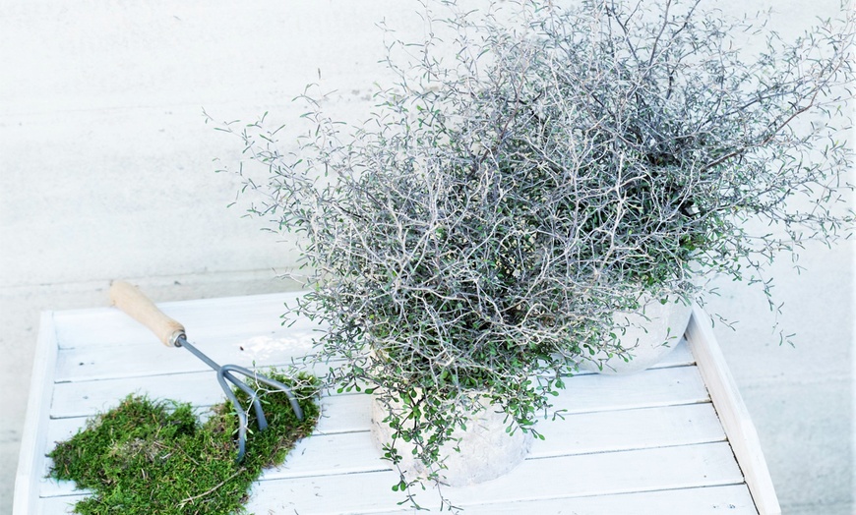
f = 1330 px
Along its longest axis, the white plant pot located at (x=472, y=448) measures 0.5 feet.
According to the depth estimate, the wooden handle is 4.3 feet from the camera.
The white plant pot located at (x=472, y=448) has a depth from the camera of 3.9 feet.
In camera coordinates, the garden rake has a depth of 4.2 feet.
